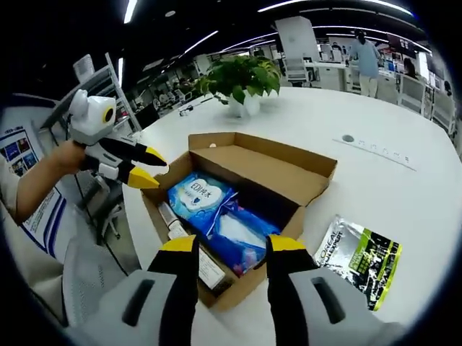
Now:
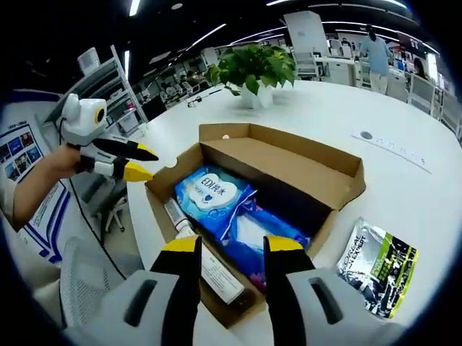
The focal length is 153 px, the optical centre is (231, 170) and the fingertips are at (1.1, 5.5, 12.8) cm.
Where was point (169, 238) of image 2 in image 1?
[164, 238]
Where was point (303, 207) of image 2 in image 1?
[276, 206]
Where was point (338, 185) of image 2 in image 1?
[312, 185]
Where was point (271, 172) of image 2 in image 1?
[249, 176]
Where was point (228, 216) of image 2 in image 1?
[213, 215]
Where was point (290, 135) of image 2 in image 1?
[272, 142]
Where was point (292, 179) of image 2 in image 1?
[269, 182]
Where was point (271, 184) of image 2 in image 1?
[250, 187]
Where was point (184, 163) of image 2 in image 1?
[175, 170]
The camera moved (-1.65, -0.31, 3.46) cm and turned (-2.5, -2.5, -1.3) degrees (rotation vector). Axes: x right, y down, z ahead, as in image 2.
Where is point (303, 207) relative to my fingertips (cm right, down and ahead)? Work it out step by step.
In image 1: (276, 206)
Lens distortion: too large to triangulate
Depth by eye: about 16.3 cm
Right of the camera: about 8.5 cm
Down from the camera: about 4.5 cm
Offset = (right, down, depth) - fingertips = (8.5, 4.5, 16.3) - (1.1, 5.5, 12.8) = (7.4, -1.0, 3.5) cm
Is that point where the fingertips would close? no
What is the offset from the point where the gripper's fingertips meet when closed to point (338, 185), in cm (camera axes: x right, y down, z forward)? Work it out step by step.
In image 1: (312, 185)
Lens distortion: too large to triangulate
Depth by eye: about 17.8 cm
Right of the camera: about 15.3 cm
Down from the camera: about 2.2 cm
Offset = (right, down, depth) - fingertips = (15.3, 2.2, 17.8) - (1.1, 5.5, 12.8) = (14.2, -3.3, 5.0) cm
Is that point where the fingertips would close? no
